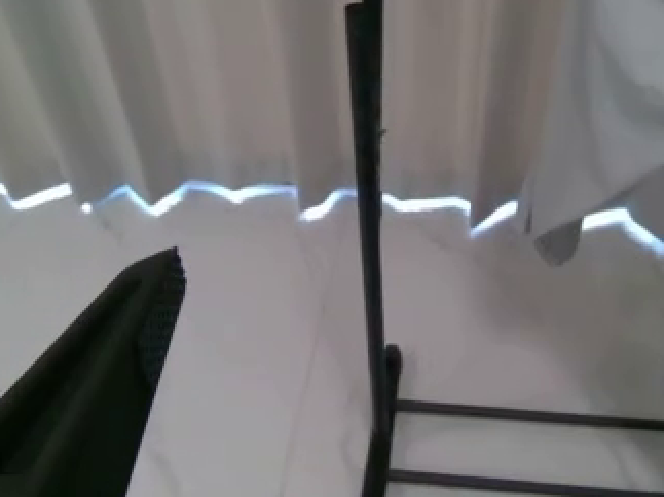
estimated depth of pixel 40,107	158.0 centimeters
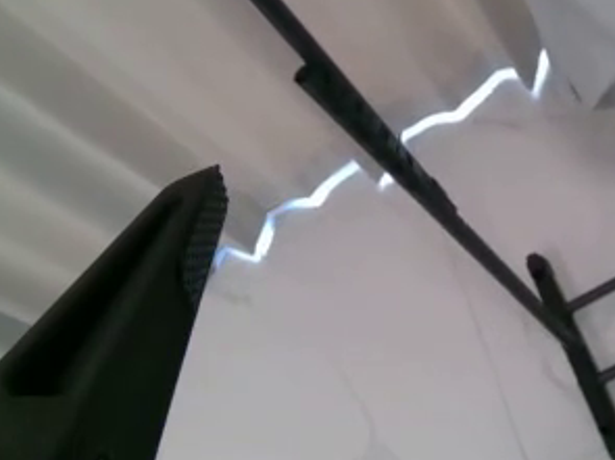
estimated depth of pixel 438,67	150.7 centimeters
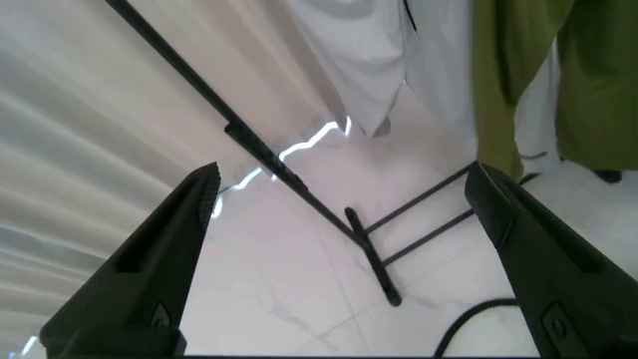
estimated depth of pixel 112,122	122.7 centimeters
